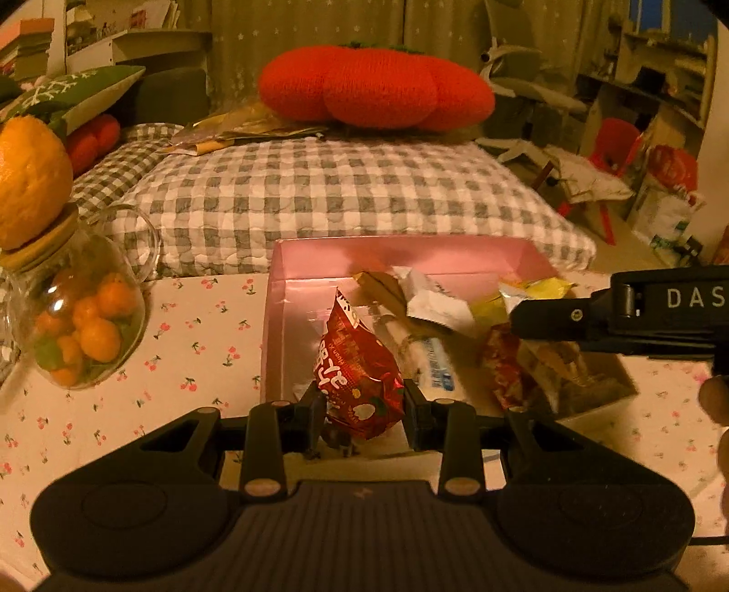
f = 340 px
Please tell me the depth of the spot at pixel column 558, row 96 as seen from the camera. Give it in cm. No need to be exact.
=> The spot at pixel column 558, row 96 sits 117 cm from the camera.
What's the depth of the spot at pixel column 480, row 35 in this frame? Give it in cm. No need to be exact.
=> The spot at pixel column 480, row 35 has a depth from the camera of 135 cm.
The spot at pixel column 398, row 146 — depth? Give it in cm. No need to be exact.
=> Looking through the camera, the spot at pixel column 398, row 146 is about 40 cm away.
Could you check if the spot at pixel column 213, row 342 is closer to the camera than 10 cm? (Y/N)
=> N
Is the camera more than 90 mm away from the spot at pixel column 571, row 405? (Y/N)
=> Y
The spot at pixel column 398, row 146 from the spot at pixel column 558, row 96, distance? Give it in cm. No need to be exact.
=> The actual distance between the spot at pixel column 398, row 146 and the spot at pixel column 558, row 96 is close to 142 cm.
